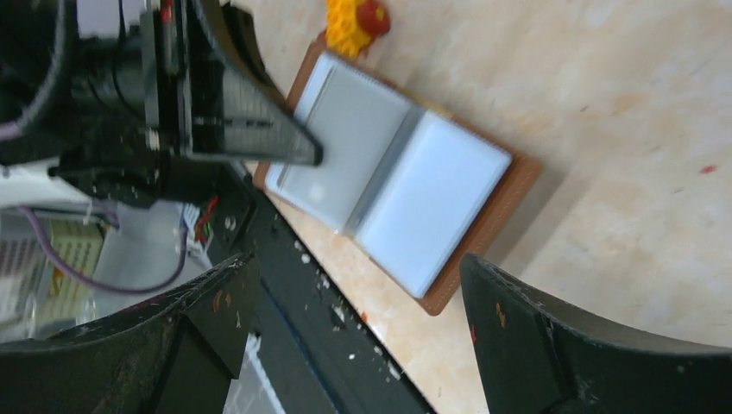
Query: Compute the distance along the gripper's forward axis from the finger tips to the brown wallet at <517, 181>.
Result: Around 5.6 cm.
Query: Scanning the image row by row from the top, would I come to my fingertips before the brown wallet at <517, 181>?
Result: No.
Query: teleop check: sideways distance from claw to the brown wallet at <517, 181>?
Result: Right 8.3 cm.
